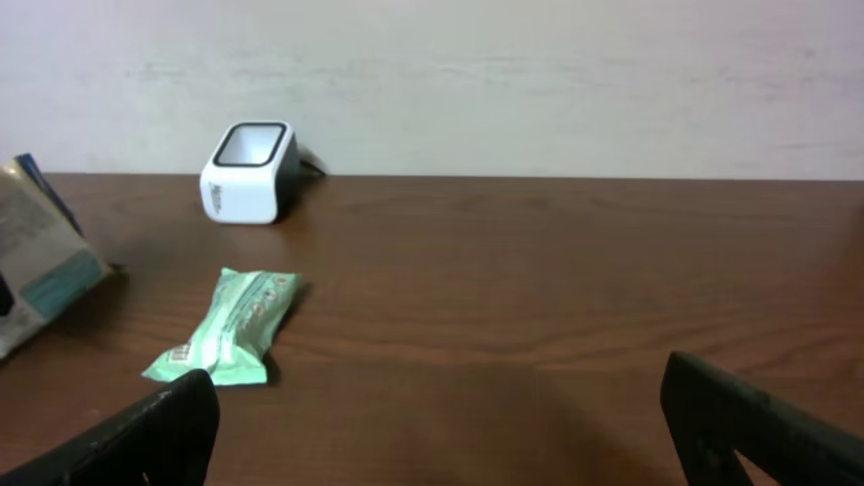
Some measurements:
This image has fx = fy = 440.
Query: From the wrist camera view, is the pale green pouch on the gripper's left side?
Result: yes
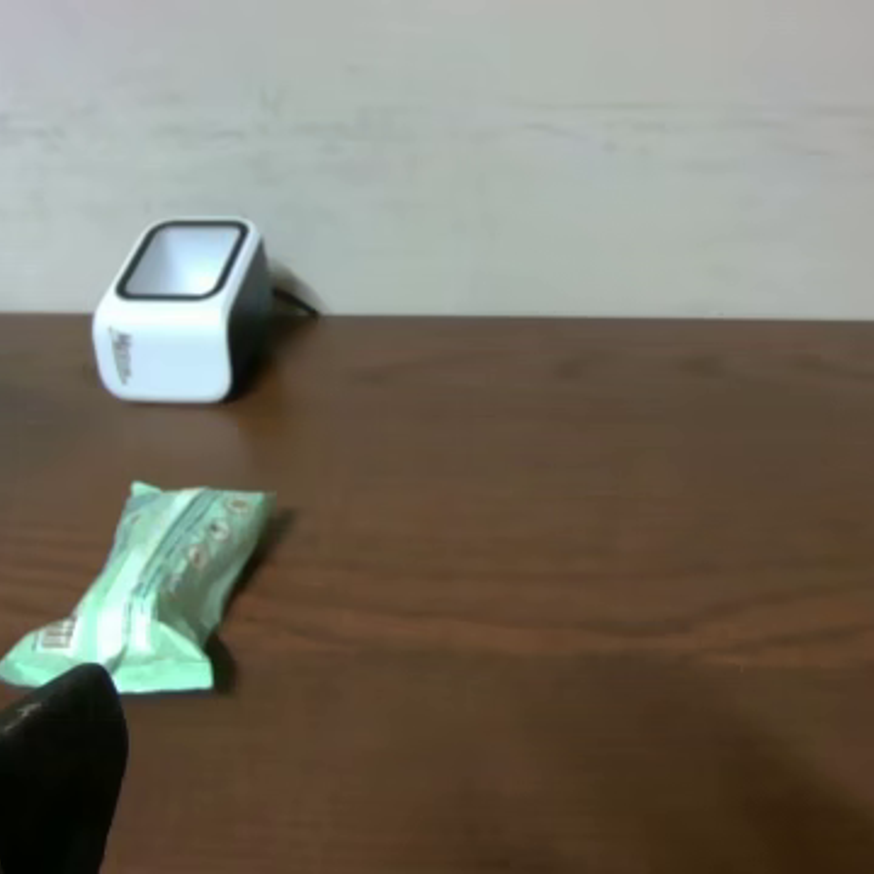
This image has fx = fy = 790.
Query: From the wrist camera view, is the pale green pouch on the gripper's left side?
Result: yes
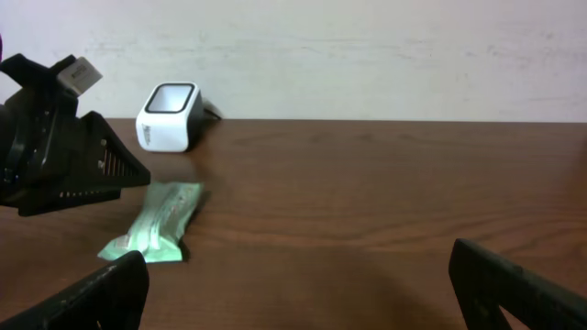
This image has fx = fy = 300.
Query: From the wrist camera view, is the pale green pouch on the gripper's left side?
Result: yes
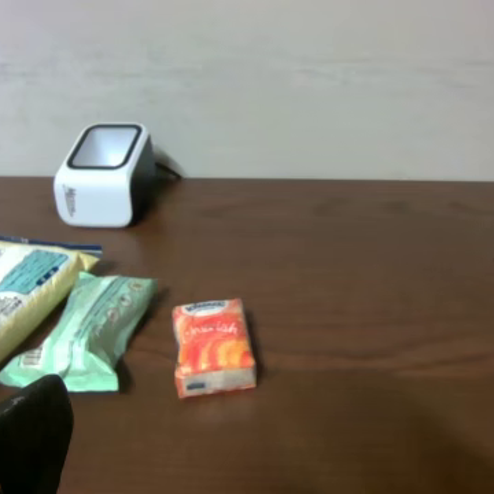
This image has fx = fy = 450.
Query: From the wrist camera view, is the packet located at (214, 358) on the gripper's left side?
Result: yes
